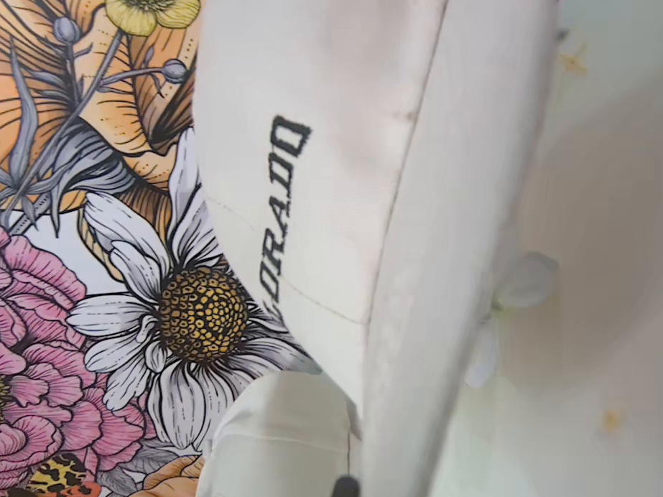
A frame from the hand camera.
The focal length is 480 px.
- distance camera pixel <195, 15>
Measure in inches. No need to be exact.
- 12 inches
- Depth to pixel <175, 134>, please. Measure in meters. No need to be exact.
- 0.36 meters
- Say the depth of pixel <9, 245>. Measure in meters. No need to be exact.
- 0.39 meters
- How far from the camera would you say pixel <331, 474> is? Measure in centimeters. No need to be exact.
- 36 centimeters
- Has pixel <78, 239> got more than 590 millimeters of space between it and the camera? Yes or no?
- No
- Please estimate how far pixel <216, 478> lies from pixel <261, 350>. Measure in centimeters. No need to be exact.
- 15 centimeters
